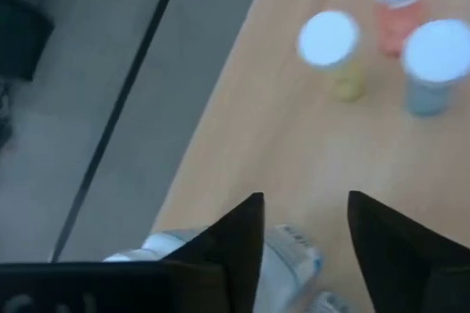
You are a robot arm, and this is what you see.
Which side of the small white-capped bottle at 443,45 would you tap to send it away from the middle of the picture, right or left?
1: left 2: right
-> 1
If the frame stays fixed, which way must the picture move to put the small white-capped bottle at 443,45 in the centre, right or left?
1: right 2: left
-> 2
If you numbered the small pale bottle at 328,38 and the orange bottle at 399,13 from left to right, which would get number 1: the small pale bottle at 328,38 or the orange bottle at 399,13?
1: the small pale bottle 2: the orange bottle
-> 1
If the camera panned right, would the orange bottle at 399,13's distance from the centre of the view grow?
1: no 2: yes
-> 1
